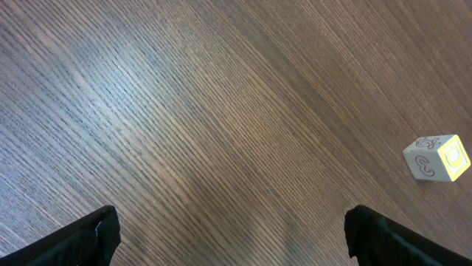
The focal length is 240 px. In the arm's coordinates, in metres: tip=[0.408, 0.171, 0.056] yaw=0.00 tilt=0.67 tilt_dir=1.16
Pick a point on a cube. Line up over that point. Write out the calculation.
Cube: pixel (436, 158)
Going straight down, the gripper lands at: (204, 197)
Gap right in the image ~ 0.187 m
Gap up in the image ~ 0.029 m
Image right, in the arm's axes = (cos(yaw), sin(yaw)) = (cos(0.00), sin(0.00)) = (1.000, 0.000)
Image up, in the arm's axes = (-sin(yaw), cos(yaw)) = (0.000, 1.000)
Move = gap right * image right + gap up * image up = 0.187 * (1.000, 0.000) + 0.029 * (0.000, 1.000) = (0.187, 0.029) m
New position = tip + move = (0.408, 0.171) + (0.187, 0.029) = (0.595, 0.200) m
Distance to move = sqrt(0.187**2 + 0.029**2) = 0.189 m
Lined up to begin with (within 0.02 m)? 0.189 >= 0.02, so no
